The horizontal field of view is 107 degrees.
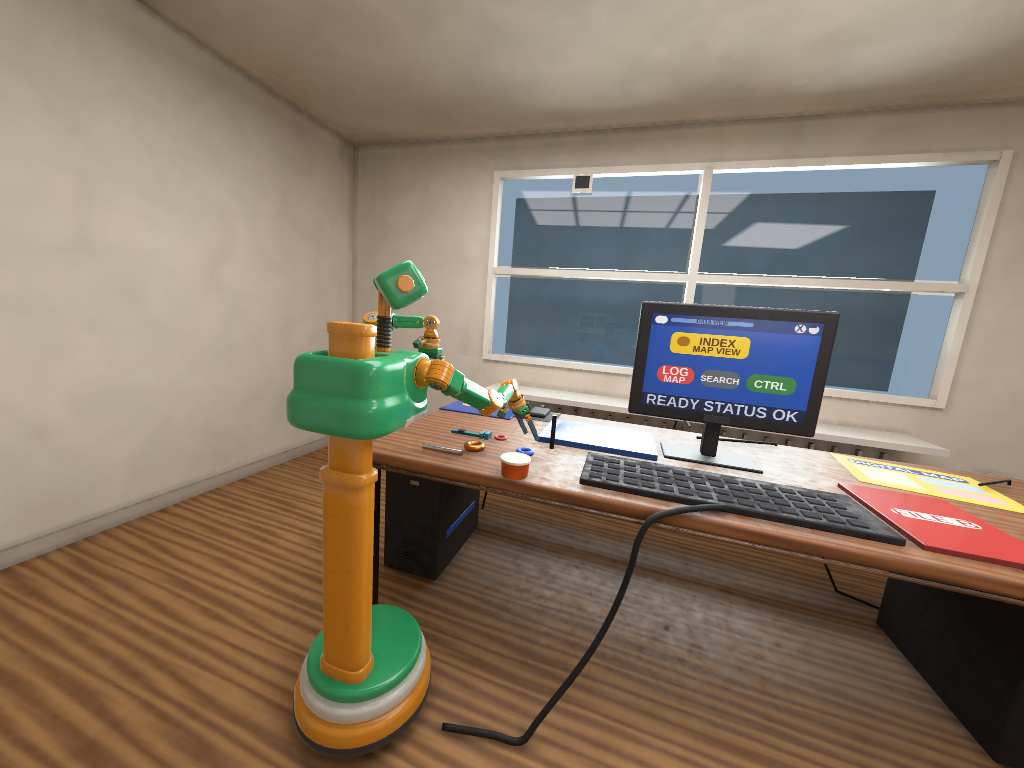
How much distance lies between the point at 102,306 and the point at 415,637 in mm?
2282

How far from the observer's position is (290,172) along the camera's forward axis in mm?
2866

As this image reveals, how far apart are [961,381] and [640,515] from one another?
2.79 m

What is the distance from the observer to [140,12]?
1.94m

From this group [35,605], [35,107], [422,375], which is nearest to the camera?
[422,375]

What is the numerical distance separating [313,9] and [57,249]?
5.565 ft

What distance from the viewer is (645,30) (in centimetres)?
186.5

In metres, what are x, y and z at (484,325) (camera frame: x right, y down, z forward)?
(-0.239, -0.508, 3.268)

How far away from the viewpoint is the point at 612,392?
3.05m

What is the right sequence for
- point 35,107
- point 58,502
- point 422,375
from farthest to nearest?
point 58,502 → point 35,107 → point 422,375

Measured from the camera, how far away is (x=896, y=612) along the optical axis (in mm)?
1667

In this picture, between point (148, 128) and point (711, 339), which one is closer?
point (711, 339)

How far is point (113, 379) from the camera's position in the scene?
201.5 cm

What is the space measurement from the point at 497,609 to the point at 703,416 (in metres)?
1.25

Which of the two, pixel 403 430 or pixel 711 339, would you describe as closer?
pixel 711 339

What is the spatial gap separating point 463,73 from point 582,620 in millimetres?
3074

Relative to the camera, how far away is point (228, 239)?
8.178 feet

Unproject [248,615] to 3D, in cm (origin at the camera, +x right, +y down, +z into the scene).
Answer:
(-108.9, 95.7, 155.4)

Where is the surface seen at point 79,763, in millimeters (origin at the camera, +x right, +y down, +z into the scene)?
(-1181, 1036, 1027)

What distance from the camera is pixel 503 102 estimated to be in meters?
2.57

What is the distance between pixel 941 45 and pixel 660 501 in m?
2.64

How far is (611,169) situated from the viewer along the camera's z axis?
2815 millimetres

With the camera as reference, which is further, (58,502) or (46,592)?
(58,502)
